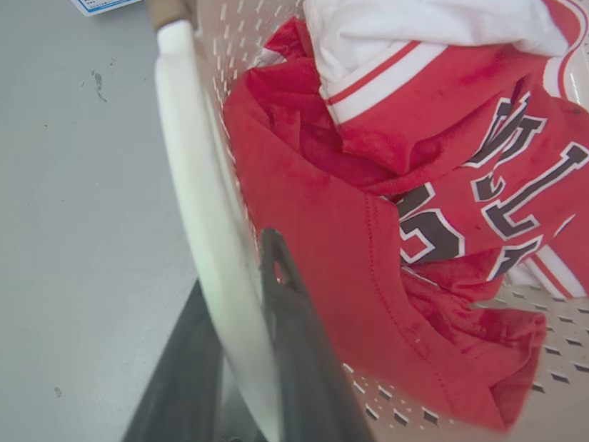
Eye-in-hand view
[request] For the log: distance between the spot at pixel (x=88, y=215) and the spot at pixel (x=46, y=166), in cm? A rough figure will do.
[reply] Roughly 6 cm.
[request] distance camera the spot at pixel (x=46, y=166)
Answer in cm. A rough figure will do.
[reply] Somewhere near 31 cm.
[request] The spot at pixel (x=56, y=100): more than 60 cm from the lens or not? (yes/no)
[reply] No
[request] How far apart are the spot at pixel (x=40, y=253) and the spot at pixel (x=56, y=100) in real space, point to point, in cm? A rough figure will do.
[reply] 15 cm or so.
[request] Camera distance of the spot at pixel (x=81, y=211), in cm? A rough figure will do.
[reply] The spot at pixel (x=81, y=211) sits about 32 cm away.
